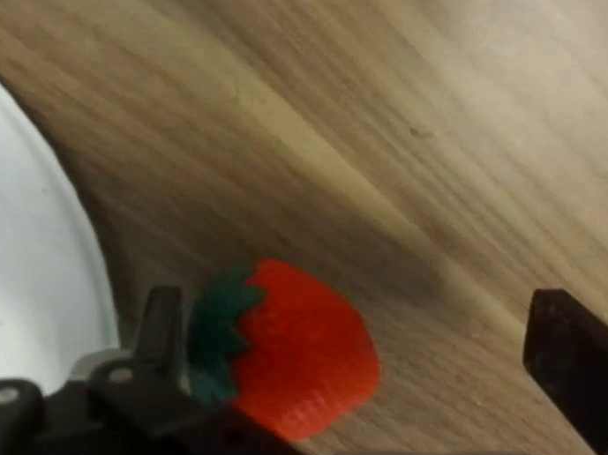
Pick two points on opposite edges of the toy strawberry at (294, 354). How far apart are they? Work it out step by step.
Physical size ≈ 4.9 cm
Edges: (193, 310), (374, 390)
Apparent size = √((374 - 193)² + (390 - 310)²) = 198 px
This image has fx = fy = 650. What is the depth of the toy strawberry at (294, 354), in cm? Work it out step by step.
Depth = focal length × physical size / apparent size = 650 × 4.9 / 198 = 16.1 cm
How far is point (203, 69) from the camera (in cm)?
16.4
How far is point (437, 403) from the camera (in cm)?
20.1
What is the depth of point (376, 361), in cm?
16.4
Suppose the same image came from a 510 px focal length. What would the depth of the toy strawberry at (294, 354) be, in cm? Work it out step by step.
Depth = focal length × physical size / apparent size = 510 × 4.9 / 198 = 12.6 cm
